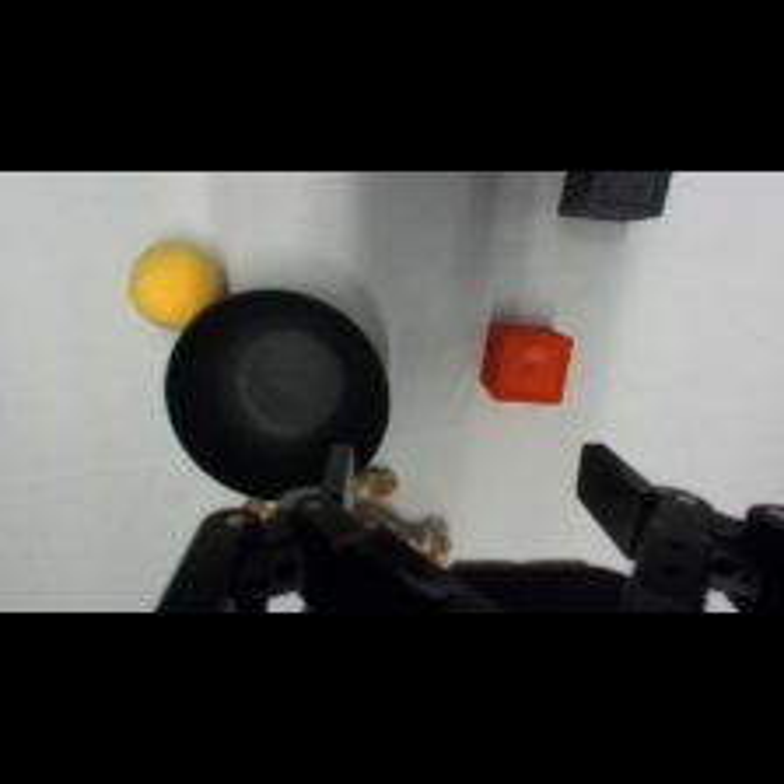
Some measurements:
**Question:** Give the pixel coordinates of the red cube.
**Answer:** (526,362)

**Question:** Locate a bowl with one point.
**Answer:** (274,390)

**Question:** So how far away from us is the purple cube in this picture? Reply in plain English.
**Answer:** I can't find the purple cube in this picture.

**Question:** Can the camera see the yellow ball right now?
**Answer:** Yep

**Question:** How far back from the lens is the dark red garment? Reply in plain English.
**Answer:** There isn't a dark red garment in this view.

